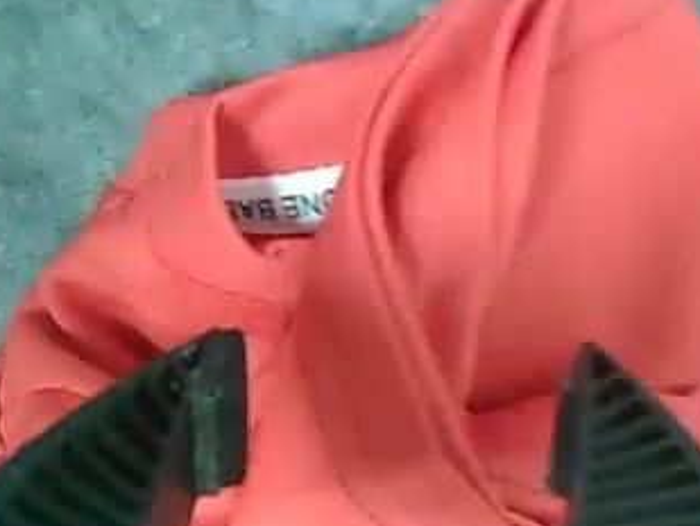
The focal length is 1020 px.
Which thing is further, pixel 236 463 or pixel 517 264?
pixel 517 264

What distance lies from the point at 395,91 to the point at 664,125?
43 mm

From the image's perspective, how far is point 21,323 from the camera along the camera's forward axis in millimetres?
157

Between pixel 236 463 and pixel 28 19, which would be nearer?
pixel 236 463

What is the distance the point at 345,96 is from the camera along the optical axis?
15.0cm

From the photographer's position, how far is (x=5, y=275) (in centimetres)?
17.2

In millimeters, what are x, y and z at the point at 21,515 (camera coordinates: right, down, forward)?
(-30, 23, 96)

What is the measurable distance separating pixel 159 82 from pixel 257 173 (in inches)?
0.96

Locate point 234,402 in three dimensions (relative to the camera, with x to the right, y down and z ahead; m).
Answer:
(-0.014, 0.017, 0.125)

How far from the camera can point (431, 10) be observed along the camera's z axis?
15.8 centimetres

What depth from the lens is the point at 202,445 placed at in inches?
4.76

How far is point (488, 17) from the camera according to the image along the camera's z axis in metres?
0.15

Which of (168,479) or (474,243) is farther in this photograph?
(474,243)

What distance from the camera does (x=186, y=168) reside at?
148 millimetres

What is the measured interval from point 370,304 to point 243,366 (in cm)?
2.0

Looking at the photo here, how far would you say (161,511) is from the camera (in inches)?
4.17

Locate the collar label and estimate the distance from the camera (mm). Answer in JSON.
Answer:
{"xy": [279, 198], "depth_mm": 150}
